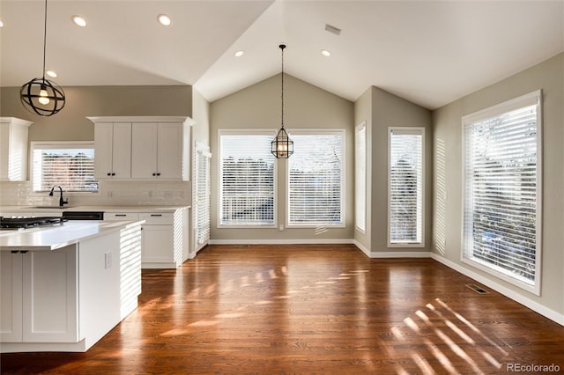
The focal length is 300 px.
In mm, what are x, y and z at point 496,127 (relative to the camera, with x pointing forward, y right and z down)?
(3934, 2774, -780)

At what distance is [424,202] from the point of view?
18.1 ft

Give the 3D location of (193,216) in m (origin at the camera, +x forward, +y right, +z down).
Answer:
(5.41, -1.57, 0.51)

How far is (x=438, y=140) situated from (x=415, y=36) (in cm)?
224

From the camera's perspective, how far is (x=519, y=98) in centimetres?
349

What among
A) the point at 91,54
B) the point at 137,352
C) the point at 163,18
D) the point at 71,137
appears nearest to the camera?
the point at 137,352

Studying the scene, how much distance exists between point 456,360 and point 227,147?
549cm

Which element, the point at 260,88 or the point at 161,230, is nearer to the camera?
the point at 161,230

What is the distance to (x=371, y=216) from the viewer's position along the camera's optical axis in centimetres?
546

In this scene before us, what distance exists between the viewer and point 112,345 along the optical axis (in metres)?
2.52

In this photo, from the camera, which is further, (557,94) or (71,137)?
(71,137)

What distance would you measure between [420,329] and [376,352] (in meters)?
0.64

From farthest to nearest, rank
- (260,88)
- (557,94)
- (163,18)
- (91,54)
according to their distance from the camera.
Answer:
(260,88)
(91,54)
(163,18)
(557,94)

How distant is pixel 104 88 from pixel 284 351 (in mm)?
5262

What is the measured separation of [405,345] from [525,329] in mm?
1252

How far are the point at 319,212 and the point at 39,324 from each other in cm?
518

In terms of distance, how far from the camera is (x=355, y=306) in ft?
10.9

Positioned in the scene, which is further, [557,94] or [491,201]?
[491,201]

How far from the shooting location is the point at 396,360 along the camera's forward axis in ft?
7.58

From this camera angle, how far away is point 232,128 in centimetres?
664

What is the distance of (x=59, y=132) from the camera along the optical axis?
5402 mm

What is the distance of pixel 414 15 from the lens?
132 inches

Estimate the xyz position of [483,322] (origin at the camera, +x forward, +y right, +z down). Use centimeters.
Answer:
(295, 195, 131)
